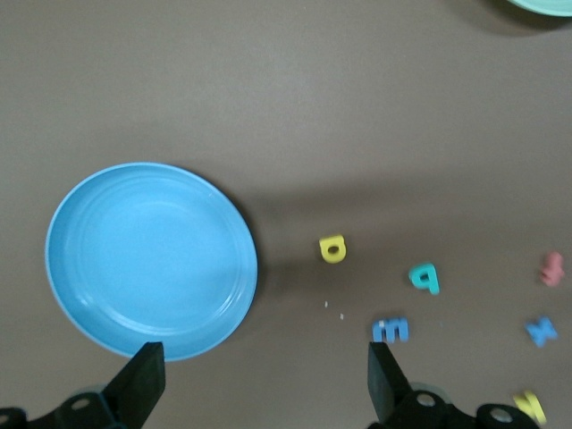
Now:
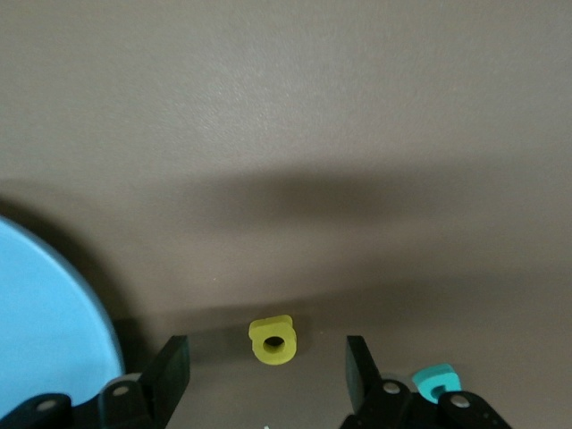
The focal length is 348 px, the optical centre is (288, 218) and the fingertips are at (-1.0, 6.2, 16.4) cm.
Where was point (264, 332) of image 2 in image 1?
[328, 243]
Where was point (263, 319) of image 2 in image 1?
[327, 236]
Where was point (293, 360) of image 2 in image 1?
[344, 260]
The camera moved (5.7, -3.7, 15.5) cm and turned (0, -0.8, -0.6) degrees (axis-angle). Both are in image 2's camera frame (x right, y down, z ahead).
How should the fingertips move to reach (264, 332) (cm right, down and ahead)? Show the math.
Match in image 1: (328, 243)
Lens distortion: small
With the camera's turn undone = (328, 243) rotated by (0, 0.8, 0.6) degrees = (333, 243)
Disparity in y = 243 - 332 = -89 px
Pixels from centre = 243 - 218 = 25 px
Depth = (focal length * move down - pixels from centre * move ahead) / disparity = (348 * (-3.7) - 25 * 15.5) / (-89) = (-1287.6 - 387.5) / (-89) = -1675.1 / (-89) = 18.8 cm
Right of the camera = (x - centre x) * depth / focal length = (264 - 288) * 18.8 / 348 = -1.3 cm
Down from the camera = (y - centre y) * depth / focal length = (332 - 218) * 18.8 / 348 = 6.2 cm
From the fingertips = (right, down, depth) - fingertips = (-1.3, 6.2, 18.8) - (-1.0, 6.2, 16.4) = (-0.3, 0.0, 2.4) cm
Is that point where the fingertips would close? no
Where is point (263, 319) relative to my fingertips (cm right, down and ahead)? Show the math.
Match in image 1: (327, 236)
Lens distortion: small
With the camera's turn undone = (327, 236) rotated by (0, 0.8, 0.6) degrees = (332, 236)
Disparity in y = 236 - 319 = -83 px
Pixels from centre = 236 - 218 = 18 px
Depth = (focal length * move down - pixels from centre * move ahead) / disparity = (348 * (-3.7) - 18 * 15.5) / (-83) = (-1287.6 - 279) / (-83) = -1566.6 / (-83) = 18.9 cm
Right of the camera = (x - centre x) * depth / focal length = (263 - 288) * 18.9 / 348 = -1.4 cm
Down from the camera = (y - centre y) * depth / focal length = (319 - 218) * 18.9 / 348 = 5.5 cm
From the fingertips = (right, down, depth) - fingertips = (-1.4, 5.5, 18.9) - (-1.0, 6.2, 16.4) = (-0.4, -0.7, 2.5) cm
Is that point where the fingertips would close? no
